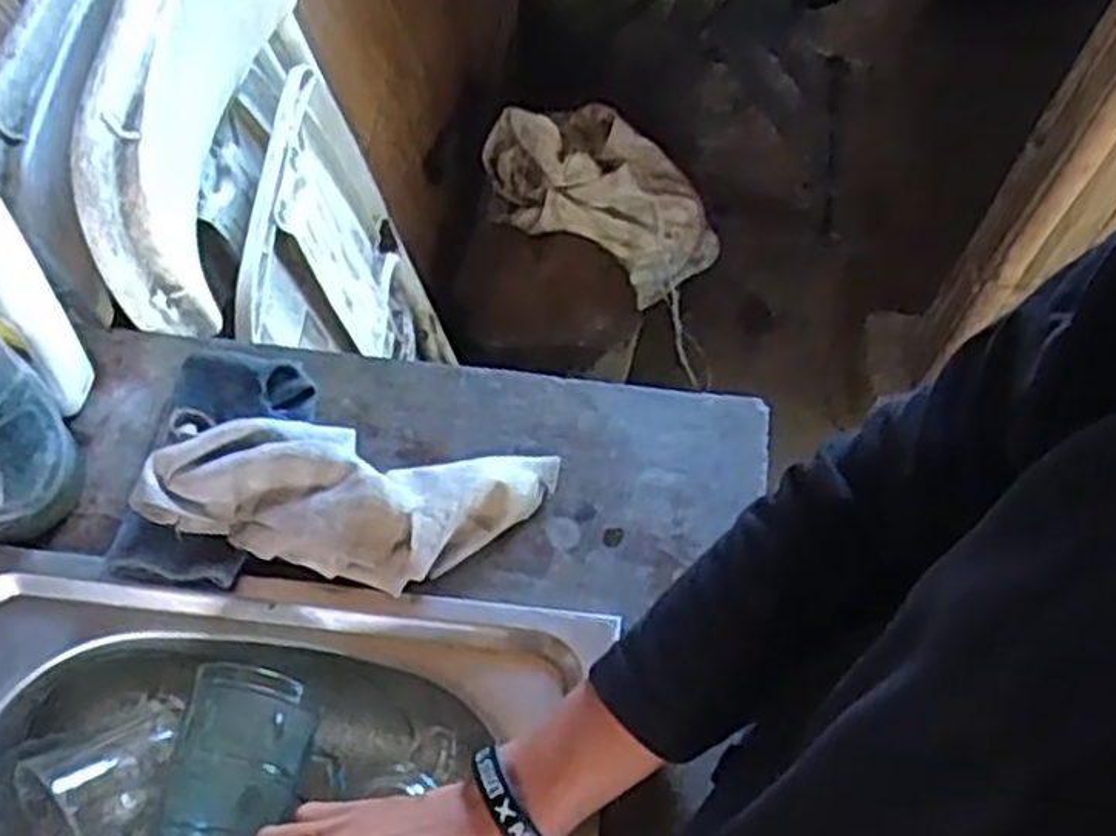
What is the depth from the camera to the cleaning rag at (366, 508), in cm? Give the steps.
Opposite edges: (144, 460), (535, 514)
Real size parallel to the image plane ≈ 23.3 cm
Size in pixels = √((535 - 144)² + (514 - 460)²) = 395 px
Focal length ≈ 1020 px
Depth = focal length · real size / size in pixels = 1020 · 23.3 / 395 = 60.2 cm
